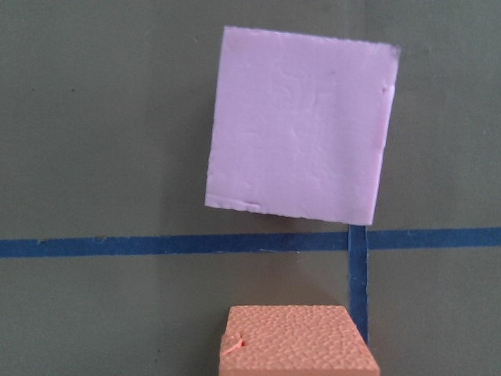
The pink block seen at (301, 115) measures 6 cm across.
